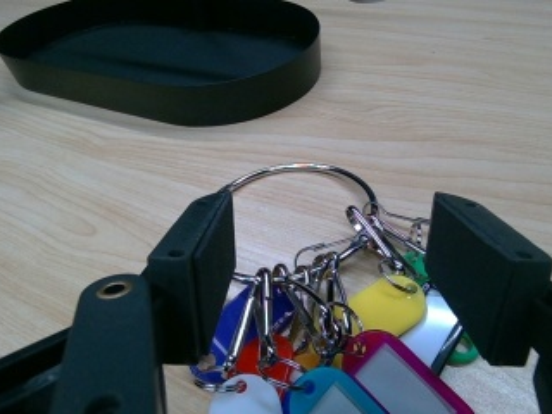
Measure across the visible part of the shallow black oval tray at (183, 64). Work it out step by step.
Actual span ~ 24.6 cm
Opposite edges: (6, 62), (319, 62)
Span in pixels = 319 - 6 = 313 px
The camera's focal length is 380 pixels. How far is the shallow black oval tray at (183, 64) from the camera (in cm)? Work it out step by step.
Depth = focal length * actual span / span in pixels = 380 * 24.6 / 313 = 29.9 cm
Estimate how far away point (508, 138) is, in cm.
21.9
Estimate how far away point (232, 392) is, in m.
0.114
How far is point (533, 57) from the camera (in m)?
0.287
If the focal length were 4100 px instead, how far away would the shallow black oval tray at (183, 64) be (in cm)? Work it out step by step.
Depth = focal length * actual span / span in pixels = 4100 * 24.6 / 313 = 322.2 cm
